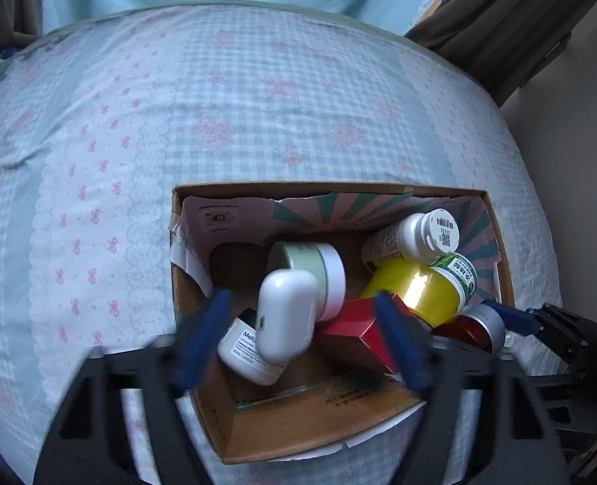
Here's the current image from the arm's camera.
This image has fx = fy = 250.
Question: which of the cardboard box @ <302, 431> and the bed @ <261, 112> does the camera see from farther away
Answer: The bed.

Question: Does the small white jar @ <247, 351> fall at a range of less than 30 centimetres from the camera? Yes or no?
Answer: Yes.

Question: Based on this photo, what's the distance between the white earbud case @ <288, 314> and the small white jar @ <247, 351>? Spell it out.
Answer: Five centimetres.

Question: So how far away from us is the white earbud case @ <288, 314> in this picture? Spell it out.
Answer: Thirteen centimetres.

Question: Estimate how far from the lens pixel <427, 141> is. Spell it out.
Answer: Thirty-five centimetres.

